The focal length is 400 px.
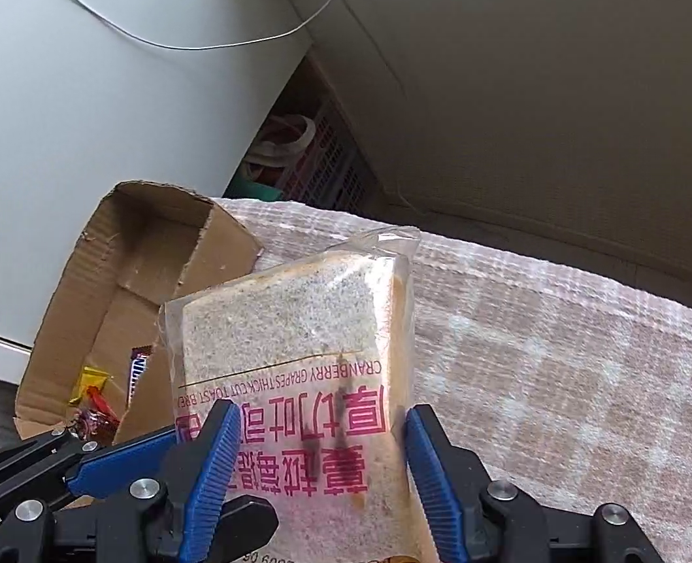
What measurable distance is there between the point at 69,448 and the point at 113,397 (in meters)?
0.210

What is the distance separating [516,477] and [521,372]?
59 mm

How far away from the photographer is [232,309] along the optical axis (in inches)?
5.00

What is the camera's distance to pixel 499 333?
220mm

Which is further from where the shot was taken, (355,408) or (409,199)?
(409,199)

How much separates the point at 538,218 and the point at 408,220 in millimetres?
341

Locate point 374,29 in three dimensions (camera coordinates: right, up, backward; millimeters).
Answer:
(49, 390, -535)

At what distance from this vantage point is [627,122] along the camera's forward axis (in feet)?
1.529

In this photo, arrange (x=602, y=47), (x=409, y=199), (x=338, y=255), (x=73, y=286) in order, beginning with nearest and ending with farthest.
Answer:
(x=338, y=255) → (x=73, y=286) → (x=602, y=47) → (x=409, y=199)

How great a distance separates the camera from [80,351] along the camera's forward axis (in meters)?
0.332

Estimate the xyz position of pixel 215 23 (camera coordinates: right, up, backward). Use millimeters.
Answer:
(-165, 349, -438)

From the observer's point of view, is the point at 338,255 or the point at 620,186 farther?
the point at 620,186

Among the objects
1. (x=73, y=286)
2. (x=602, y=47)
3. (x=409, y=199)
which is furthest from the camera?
(x=409, y=199)

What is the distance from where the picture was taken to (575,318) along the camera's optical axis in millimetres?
205

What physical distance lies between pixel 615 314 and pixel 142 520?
0.241m

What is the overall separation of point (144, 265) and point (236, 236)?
13.4 centimetres

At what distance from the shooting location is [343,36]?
1.880 ft

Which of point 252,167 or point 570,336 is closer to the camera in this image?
point 570,336

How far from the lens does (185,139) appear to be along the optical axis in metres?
0.460

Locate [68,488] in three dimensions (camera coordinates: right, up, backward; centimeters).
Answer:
(-9.9, -7.3, -10.5)

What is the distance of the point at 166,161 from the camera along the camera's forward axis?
0.444 metres

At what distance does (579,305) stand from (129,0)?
0.515m

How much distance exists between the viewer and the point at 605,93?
445mm
